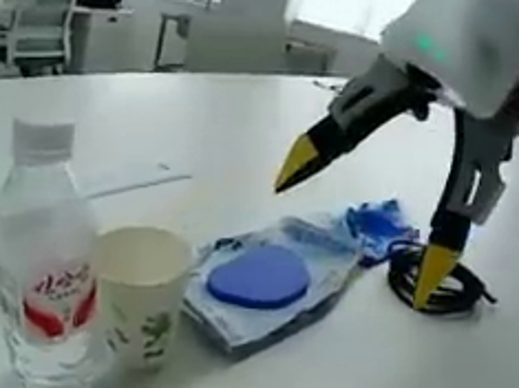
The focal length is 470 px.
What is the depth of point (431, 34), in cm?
21.4
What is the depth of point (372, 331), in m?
0.395
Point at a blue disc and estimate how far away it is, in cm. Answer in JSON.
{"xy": [266, 278], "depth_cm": 41.4}
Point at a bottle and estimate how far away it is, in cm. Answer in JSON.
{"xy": [45, 230], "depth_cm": 19.2}
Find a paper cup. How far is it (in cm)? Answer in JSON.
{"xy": [142, 267], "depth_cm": 28.8}
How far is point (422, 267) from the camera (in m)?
0.281
